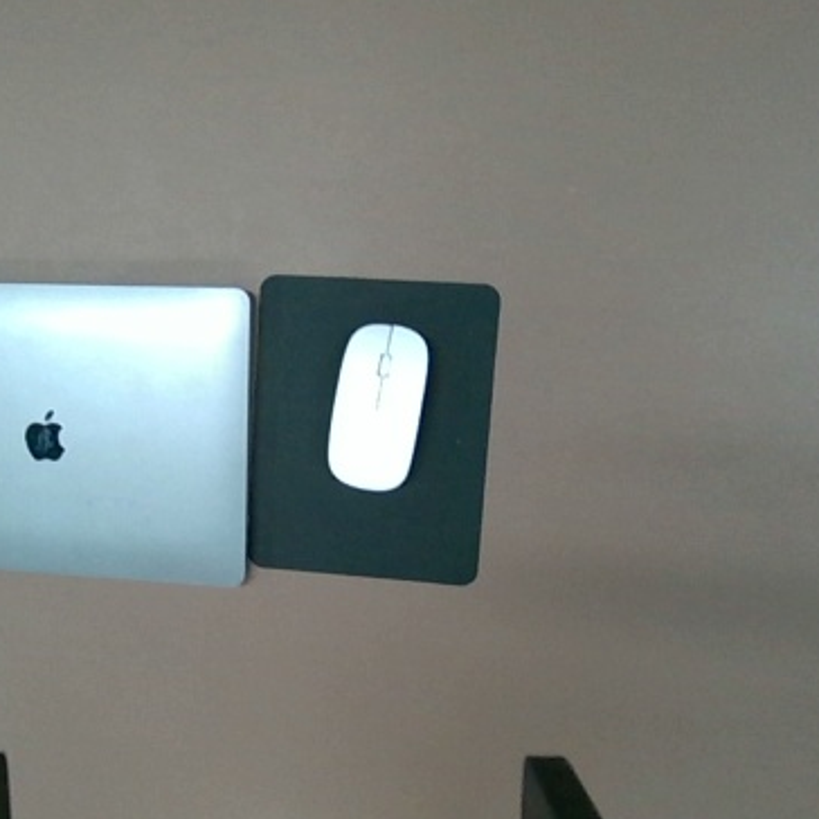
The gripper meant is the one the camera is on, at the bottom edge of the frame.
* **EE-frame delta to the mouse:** Right: 5.4 cm / up: 10.0 cm / forward: 43.3 cm
